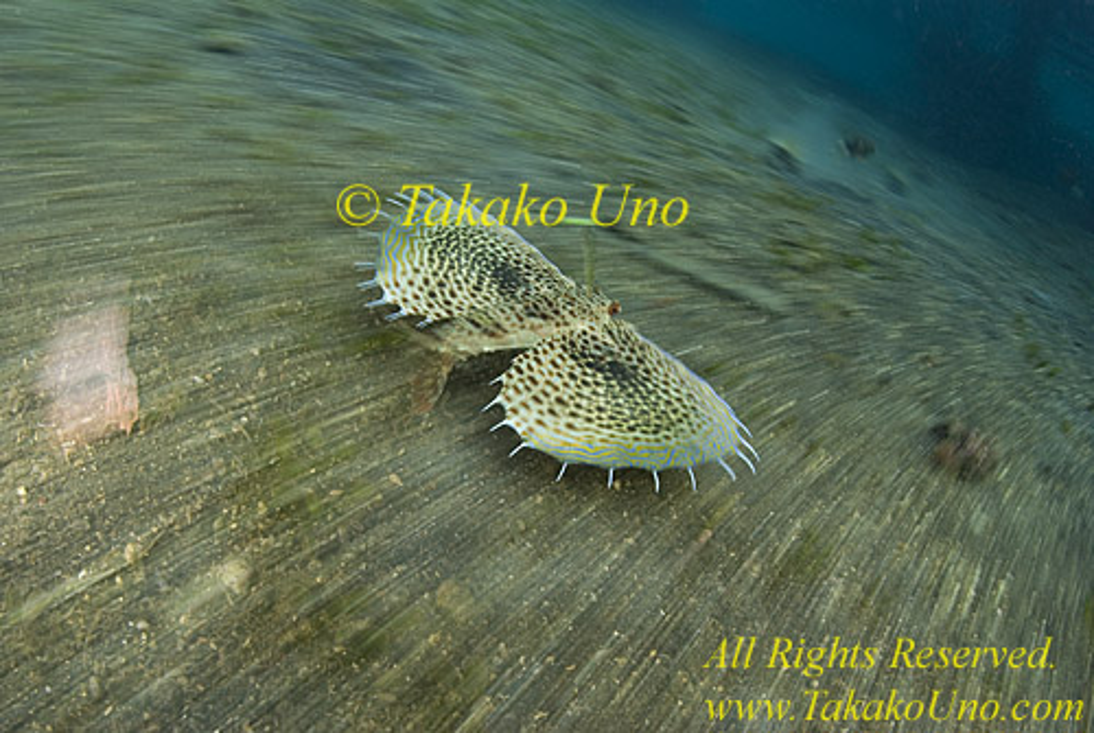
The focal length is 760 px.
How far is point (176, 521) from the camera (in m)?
0.340
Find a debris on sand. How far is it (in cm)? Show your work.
Location: (90, 377)
Edge pixels: (82, 445), (97, 309)
Size in pixels = √((97 - 82)² + (445 - 309)²) = 137 px
True size ≈ 6.7 cm
Depth = focal length · true size / size in pixels = 760 · 6.7 / 137 = 37.2 cm
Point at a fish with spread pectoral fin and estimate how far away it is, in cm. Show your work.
Location: (563, 353)
Edge pixels: (383, 235), (734, 475)
Size in pixels = √((734 - 383)² + (475 - 235)²) = 425 px
True size ≈ 24.5 cm
Depth = focal length · true size / size in pixels = 760 · 24.5 / 425 = 43.8 cm
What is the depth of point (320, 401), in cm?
41.0
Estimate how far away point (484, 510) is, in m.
0.389
